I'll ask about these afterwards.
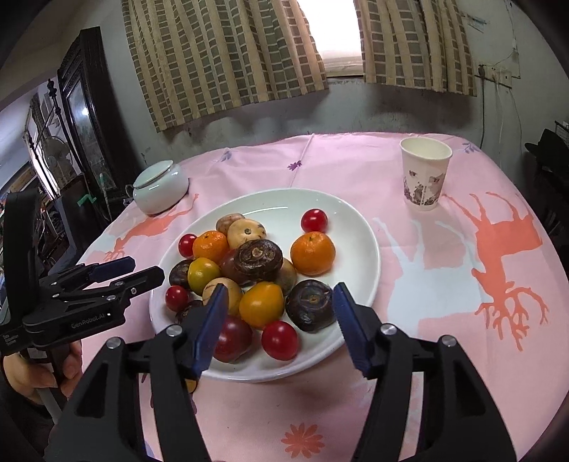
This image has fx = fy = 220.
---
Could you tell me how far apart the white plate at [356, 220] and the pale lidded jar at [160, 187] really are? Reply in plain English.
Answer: Around 382 millimetres, point to point.
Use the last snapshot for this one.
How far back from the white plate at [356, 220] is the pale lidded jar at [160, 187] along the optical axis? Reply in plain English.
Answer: About 166 millimetres.
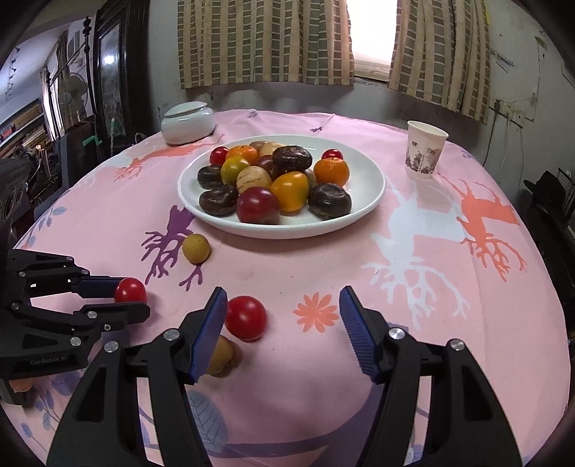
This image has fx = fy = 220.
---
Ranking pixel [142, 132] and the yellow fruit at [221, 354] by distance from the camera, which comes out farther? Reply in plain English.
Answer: The farther one is pixel [142, 132].
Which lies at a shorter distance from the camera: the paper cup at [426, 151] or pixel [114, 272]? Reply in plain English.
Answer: The nearer one is pixel [114, 272].
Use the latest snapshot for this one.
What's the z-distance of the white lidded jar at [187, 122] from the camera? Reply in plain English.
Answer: It's roughly 414 millimetres from the lens.
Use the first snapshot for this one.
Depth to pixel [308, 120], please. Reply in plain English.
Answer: The camera is 873 millimetres from pixel [308, 120].
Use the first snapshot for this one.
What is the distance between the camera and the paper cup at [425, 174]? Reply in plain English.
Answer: Roughly 212 millimetres from the viewpoint.
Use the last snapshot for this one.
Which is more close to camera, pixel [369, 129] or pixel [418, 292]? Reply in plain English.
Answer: The nearer one is pixel [418, 292].
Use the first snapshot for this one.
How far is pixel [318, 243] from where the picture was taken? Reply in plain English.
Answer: It's about 206 millimetres away.
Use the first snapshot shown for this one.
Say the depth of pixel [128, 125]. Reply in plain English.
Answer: Depth: 1076 millimetres.
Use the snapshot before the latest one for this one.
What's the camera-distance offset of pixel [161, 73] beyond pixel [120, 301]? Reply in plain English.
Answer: By about 596 millimetres.
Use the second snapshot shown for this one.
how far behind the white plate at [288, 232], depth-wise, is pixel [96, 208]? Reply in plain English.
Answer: I'd say 91 millimetres.
